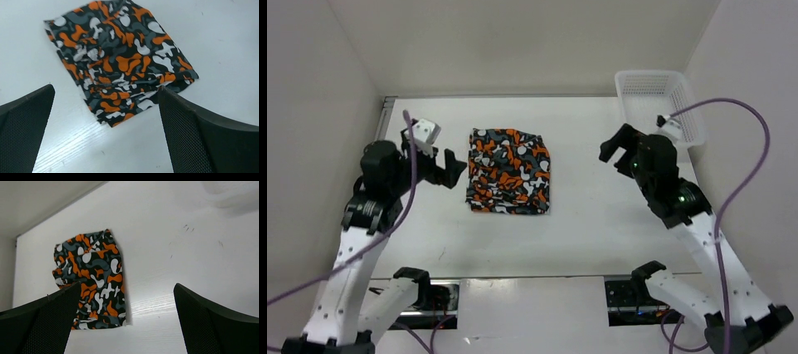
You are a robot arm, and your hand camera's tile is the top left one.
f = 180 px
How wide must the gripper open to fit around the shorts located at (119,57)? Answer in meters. 0.270 meters
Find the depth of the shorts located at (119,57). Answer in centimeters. 44.5 centimeters
